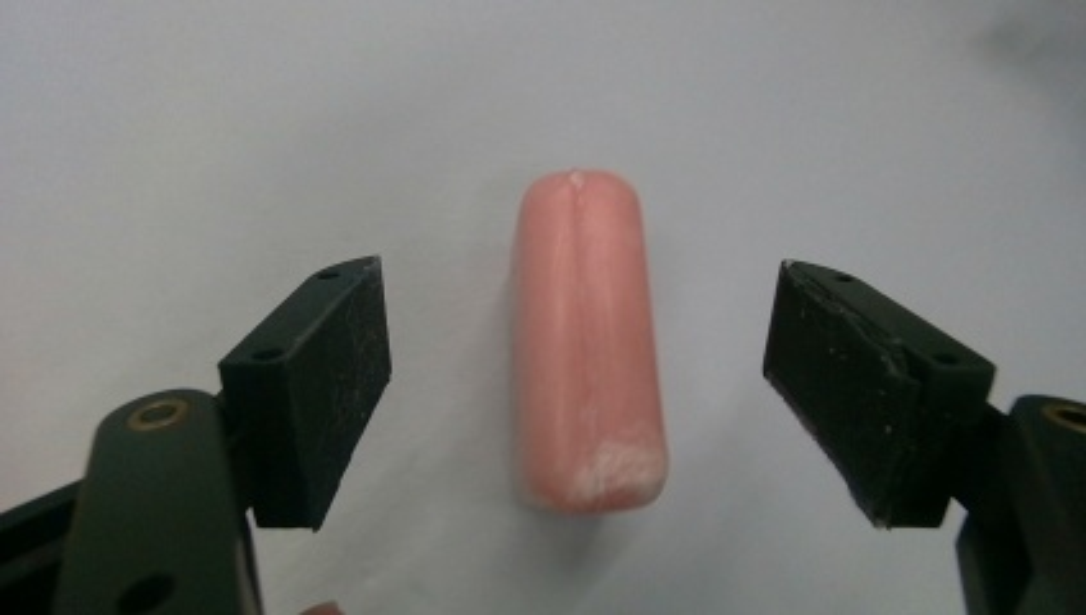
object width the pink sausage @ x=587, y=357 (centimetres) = 3.1
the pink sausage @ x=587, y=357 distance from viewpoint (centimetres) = 11.4
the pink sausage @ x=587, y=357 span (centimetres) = 7.5
